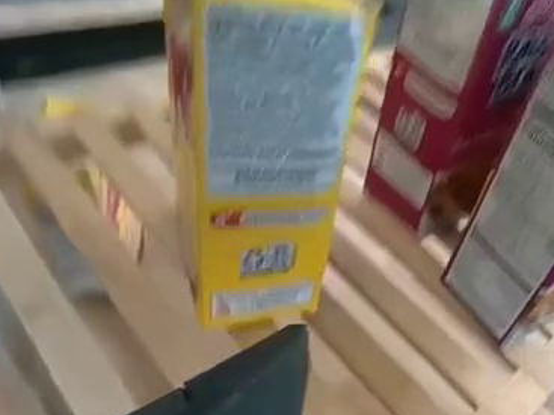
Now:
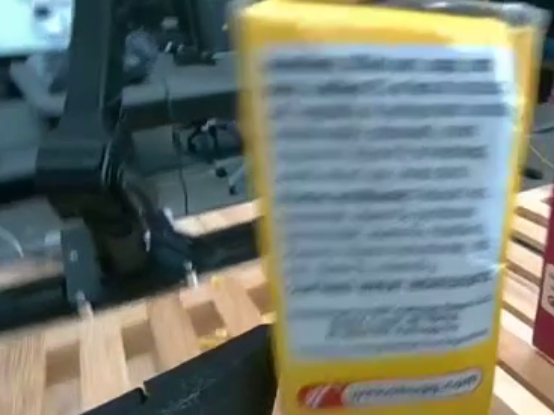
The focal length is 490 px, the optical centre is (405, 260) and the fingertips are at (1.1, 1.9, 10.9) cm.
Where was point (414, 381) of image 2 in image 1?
[285, 212]
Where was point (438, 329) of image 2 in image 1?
[302, 182]
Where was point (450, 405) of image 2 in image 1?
[306, 229]
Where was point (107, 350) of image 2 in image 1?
out of view
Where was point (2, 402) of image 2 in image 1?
out of view
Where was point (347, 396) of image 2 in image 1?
[243, 219]
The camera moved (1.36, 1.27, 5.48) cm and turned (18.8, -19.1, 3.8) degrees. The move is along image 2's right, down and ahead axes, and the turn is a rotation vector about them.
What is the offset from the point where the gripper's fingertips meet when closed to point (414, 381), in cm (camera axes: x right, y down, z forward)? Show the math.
In image 1: (285, 212)
Lens distortion: small
Corrected for the turn = (285, 212) rotated by (-18.8, 19.1, -3.8) degrees = (454, 378)
Shift in x = 454 − 414 = 40 px
Pixels from centre = 454 − 405 = 49 px
Depth = (focal length × move right − pixels from centre × move ahead) ÷ shift = (490 × 1.36 − 49 × 5.48) ÷ 40 = (666.4 − 268.52) ÷ 40 = 397.88 ÷ 40 = 9.9 cm
Right of the camera = (x − centre x) × depth ÷ focal length = (414 − 405) × 9.9 ÷ 490 = 0.2 cm
Down from the camera = (y − centre y) × depth ÷ focal length = (381 − 260) × 9.9 ÷ 490 = 2.4 cm
From the fingertips = (right, down, depth) − fingertips = (0.2, 2.4, 9.9) − (1.1, 1.9, 10.9) = (-0.9, 0.5, -1.0) cm
If I closed now, would that point be between the fingertips? yes
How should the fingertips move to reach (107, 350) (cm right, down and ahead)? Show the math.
In image 1: out of view, so can't triangulate
Estimated depth ≈ 19.5 cm
Right of the camera ≈ -12.0 cm
Down from the camera ≈ 3.7 cm
From the fingertips = (right, down, depth) − fingertips = (-12.0, 3.7, 19.5) − (1.1, 1.9, 10.9) = (-13.1, 1.8, 8.6) cm
If I closed now, would that point be between the fingertips? no
